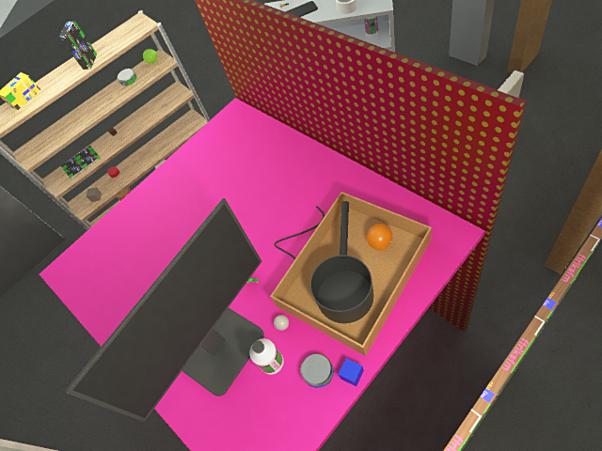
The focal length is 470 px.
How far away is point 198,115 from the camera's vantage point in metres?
2.624

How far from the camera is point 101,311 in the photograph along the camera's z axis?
1.509 metres

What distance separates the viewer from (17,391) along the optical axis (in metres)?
2.421

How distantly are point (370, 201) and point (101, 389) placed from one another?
937mm

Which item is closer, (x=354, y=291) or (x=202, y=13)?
(x=354, y=291)

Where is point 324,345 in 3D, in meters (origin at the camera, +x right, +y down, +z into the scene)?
(0.066, 0.331, 1.301)

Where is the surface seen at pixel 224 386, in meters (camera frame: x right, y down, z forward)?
(-0.209, 0.441, 1.287)

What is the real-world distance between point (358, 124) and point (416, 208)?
1.036 feet

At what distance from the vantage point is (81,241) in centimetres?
168.5

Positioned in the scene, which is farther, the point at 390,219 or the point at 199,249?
the point at 390,219

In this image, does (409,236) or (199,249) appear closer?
(199,249)

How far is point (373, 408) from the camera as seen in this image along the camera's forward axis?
2.028 metres

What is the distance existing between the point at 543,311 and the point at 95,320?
1.272 meters

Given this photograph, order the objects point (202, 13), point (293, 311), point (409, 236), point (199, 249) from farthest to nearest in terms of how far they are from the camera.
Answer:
point (202, 13) > point (409, 236) > point (293, 311) > point (199, 249)

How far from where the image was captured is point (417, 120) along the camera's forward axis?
1.242 metres

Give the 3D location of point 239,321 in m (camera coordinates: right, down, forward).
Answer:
(-0.181, 0.283, 1.380)

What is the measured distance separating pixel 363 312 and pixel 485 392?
18.95 inches

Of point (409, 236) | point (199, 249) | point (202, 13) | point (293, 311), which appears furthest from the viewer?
point (202, 13)

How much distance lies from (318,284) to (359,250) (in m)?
0.171

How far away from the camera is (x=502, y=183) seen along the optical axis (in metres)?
1.201

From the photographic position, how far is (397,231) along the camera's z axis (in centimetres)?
144.0

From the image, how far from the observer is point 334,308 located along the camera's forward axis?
4.412 ft

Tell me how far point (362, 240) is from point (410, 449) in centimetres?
101.9
